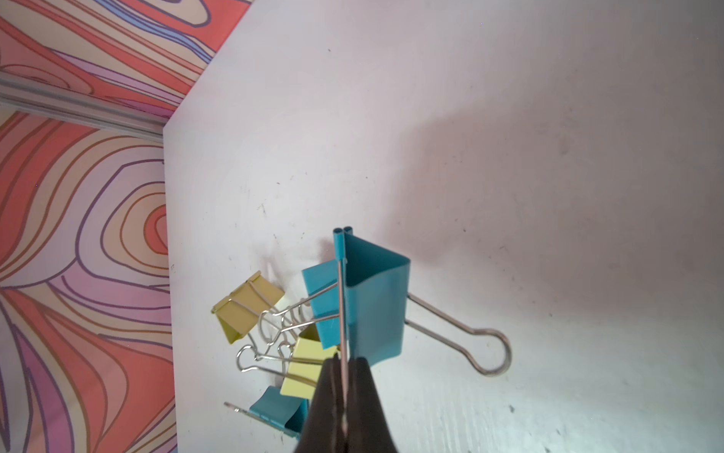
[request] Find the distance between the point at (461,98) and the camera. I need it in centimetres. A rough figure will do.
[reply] 14 cm
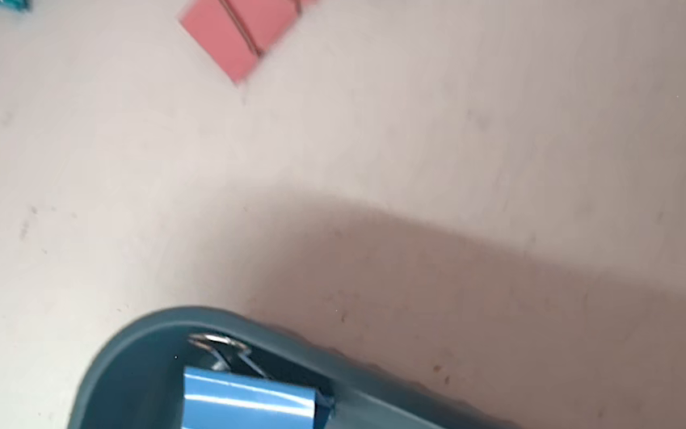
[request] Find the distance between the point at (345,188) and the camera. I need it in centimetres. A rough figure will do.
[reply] 22 cm
